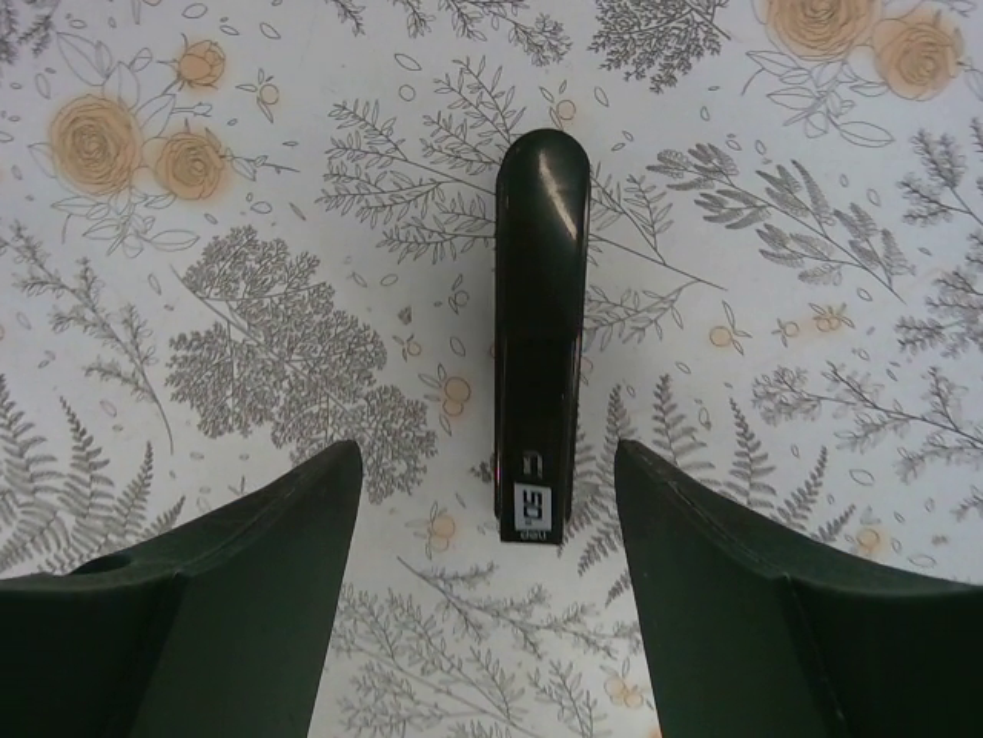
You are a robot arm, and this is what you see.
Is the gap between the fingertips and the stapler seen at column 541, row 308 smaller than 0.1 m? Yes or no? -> yes
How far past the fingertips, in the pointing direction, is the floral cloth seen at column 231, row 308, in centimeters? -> about 10.1 cm
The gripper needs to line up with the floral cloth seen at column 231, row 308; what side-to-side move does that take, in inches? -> left: 4.3 in
